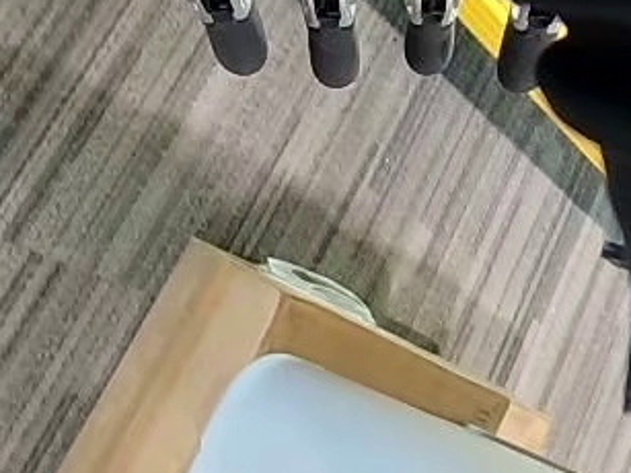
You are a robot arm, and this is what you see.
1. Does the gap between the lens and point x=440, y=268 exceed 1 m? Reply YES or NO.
NO
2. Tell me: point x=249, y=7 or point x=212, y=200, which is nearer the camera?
point x=249, y=7
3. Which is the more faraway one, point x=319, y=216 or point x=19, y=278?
point x=319, y=216
